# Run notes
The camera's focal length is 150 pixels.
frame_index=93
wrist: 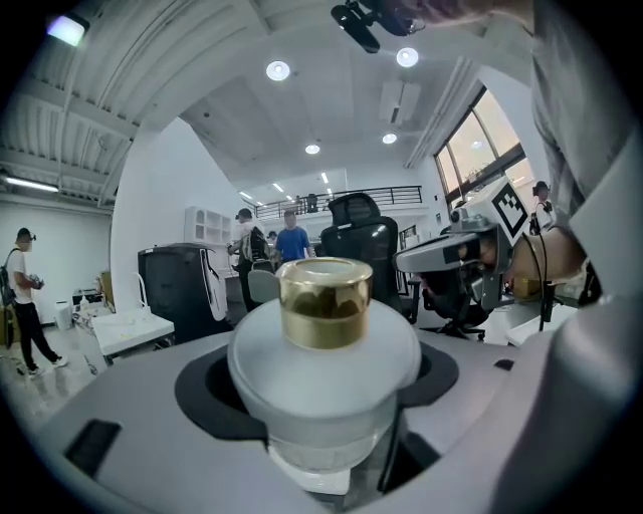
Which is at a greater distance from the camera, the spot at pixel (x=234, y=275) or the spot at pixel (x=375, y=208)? spot at pixel (x=234, y=275)
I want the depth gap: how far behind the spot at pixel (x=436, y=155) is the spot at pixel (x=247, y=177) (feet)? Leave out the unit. 7.2
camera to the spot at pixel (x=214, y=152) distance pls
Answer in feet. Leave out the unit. 16.5
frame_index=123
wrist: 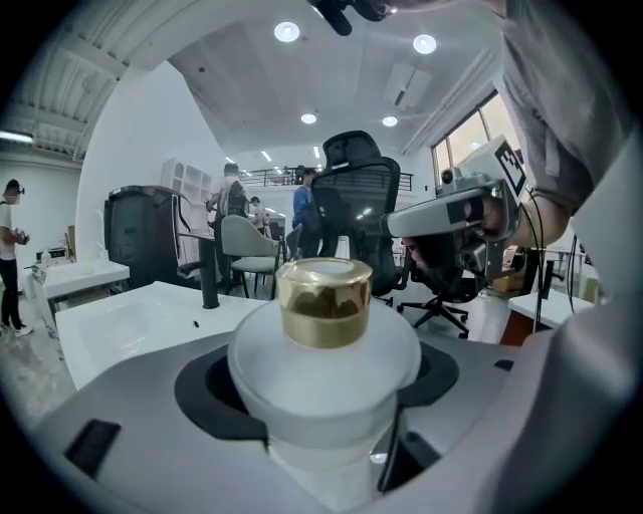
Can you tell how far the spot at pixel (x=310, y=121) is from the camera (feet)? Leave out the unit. 14.7
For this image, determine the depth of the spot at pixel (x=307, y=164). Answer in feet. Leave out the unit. 20.4
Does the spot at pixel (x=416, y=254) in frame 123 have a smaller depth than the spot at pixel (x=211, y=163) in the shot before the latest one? yes
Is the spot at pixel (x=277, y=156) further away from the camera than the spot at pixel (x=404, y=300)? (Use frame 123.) yes
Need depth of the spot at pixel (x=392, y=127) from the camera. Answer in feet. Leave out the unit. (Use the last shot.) 15.5
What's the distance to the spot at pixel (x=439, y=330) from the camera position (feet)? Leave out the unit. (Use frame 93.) 3.5
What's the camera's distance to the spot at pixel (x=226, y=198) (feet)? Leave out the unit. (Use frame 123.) 4.8
